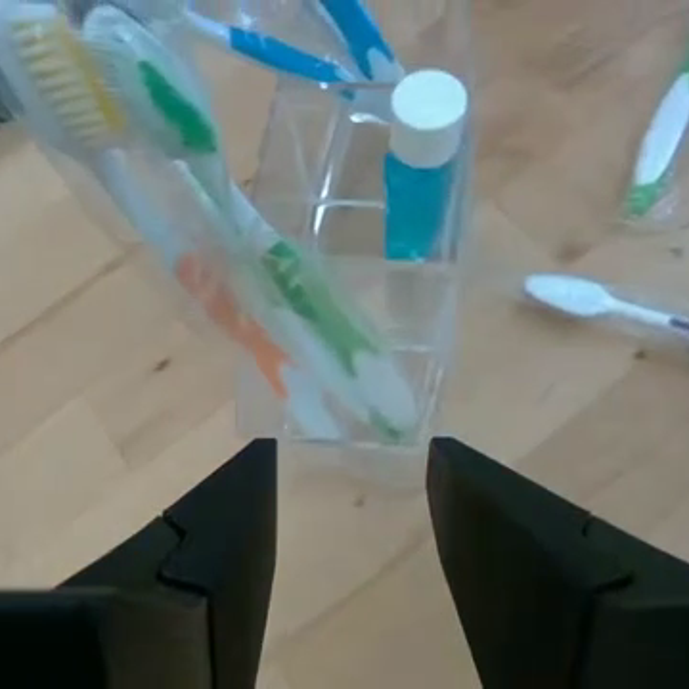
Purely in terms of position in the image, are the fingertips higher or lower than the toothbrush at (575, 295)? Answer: lower
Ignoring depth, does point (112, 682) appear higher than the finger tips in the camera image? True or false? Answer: false
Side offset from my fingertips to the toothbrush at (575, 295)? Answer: right 10.0 cm
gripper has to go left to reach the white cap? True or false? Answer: false
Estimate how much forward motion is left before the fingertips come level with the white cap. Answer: about 10.2 cm
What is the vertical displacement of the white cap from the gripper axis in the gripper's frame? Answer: up 6.1 cm
